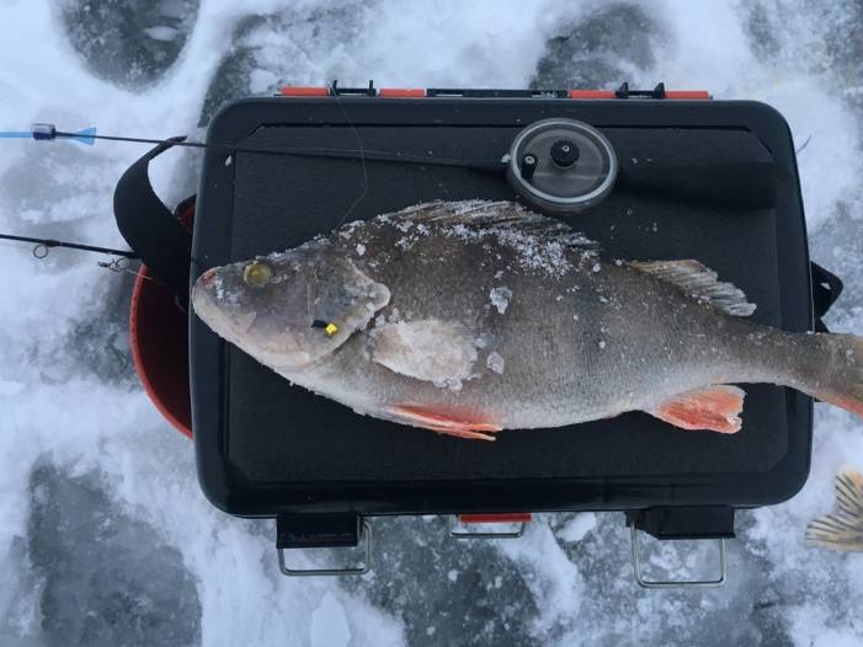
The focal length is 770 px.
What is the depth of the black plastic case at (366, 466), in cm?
48.6
